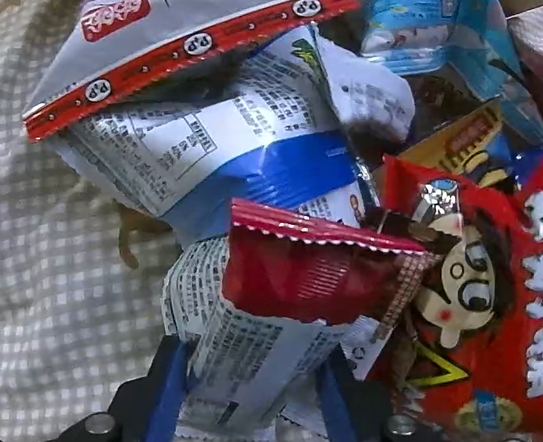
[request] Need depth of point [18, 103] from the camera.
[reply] 5.6 inches
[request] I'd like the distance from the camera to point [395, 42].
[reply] 5.0 inches
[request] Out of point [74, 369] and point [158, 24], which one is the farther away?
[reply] point [74, 369]
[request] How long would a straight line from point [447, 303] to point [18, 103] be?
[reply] 7.1 inches
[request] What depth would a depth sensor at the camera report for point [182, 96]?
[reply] 4.3 inches
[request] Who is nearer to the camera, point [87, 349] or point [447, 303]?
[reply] point [447, 303]
